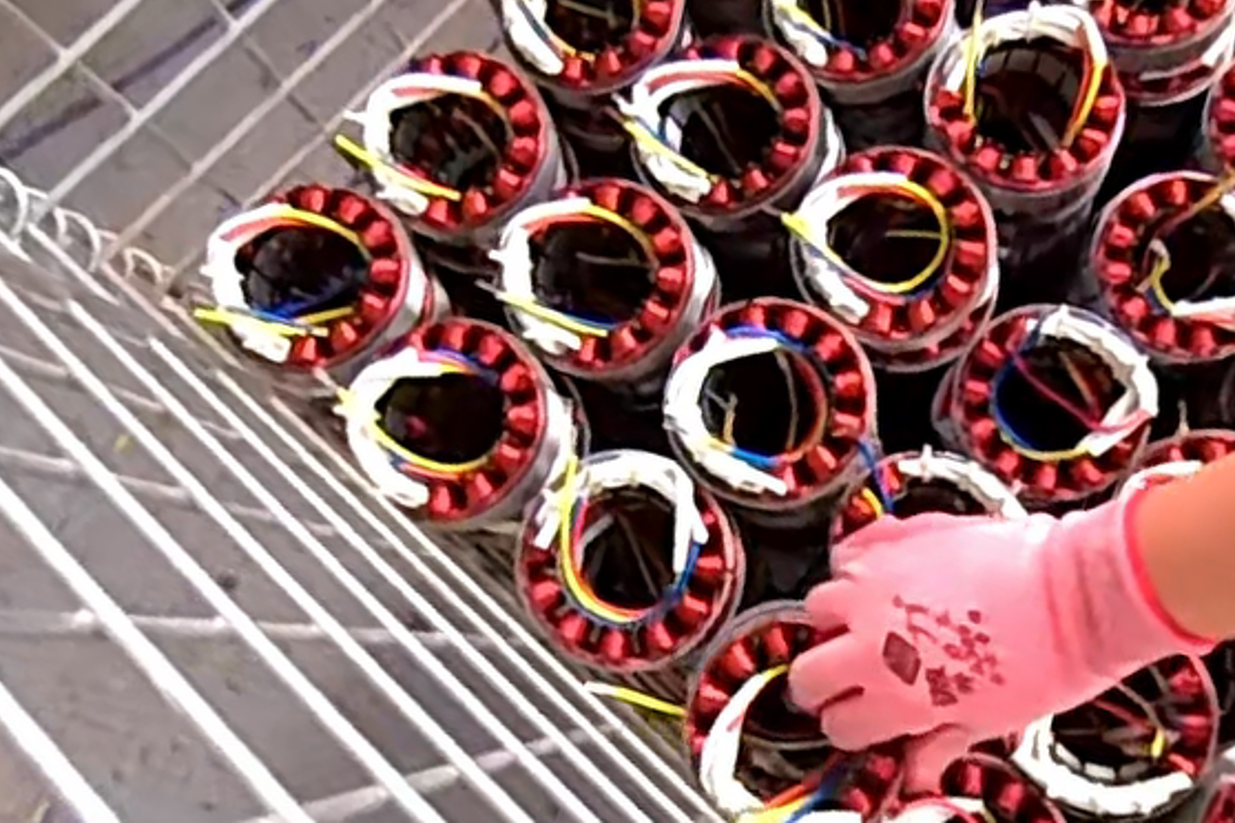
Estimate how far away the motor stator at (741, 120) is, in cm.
61.2
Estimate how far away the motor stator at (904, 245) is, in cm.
58.6
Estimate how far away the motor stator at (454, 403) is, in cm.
56.4
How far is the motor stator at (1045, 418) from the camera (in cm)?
60.7
